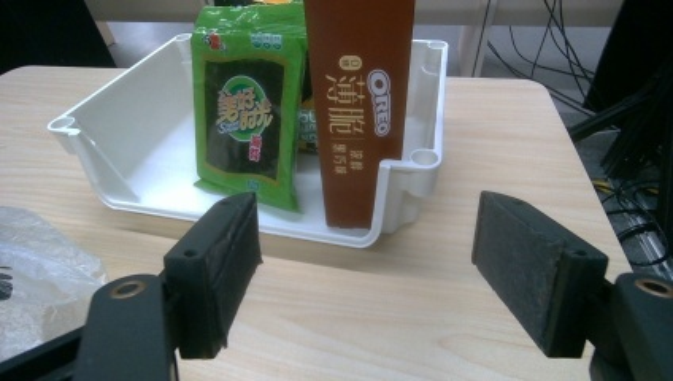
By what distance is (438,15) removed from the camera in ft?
4.612

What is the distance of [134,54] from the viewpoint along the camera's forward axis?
2.143 metres

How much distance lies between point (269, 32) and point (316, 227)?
0.485 feet

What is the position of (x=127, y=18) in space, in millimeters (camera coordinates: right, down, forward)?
(-1002, -831, 1643)

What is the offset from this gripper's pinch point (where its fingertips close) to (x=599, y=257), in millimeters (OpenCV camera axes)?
(42, 6, -46)

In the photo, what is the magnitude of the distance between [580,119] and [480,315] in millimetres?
1558

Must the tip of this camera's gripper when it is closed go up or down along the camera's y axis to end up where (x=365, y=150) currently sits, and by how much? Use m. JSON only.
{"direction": "up", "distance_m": 0.032}

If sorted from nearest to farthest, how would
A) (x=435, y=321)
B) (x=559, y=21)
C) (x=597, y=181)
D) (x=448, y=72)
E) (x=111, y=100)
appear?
(x=435, y=321), (x=111, y=100), (x=597, y=181), (x=559, y=21), (x=448, y=72)

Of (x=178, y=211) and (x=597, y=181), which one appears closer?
(x=178, y=211)

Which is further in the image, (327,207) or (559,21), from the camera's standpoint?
(559,21)

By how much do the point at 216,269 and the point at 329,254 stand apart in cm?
19.3

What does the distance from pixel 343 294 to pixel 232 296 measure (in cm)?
16.6

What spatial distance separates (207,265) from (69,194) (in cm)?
35.0

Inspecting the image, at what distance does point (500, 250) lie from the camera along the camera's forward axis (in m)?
0.089

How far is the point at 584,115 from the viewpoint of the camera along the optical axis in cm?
144.0

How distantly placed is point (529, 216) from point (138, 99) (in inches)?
14.24

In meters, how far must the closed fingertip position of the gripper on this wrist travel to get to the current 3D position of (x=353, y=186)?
0.126

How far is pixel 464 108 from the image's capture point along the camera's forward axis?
15.32 inches

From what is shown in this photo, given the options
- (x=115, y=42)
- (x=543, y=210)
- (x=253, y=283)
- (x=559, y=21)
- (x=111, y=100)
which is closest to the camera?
(x=253, y=283)

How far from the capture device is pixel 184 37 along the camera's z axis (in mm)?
383

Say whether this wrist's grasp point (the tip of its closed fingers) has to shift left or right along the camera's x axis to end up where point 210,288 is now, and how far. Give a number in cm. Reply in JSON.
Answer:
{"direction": "left", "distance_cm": 3.3}

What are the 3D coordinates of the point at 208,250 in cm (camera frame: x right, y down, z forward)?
(-2.5, 1.2, 6.8)

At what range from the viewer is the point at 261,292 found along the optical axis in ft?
0.784

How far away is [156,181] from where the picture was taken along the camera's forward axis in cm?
32.7

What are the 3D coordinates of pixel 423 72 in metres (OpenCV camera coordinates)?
(0.086, -0.118, 0.340)

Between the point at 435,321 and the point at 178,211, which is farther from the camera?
the point at 178,211

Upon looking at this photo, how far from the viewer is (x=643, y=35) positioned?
973 mm
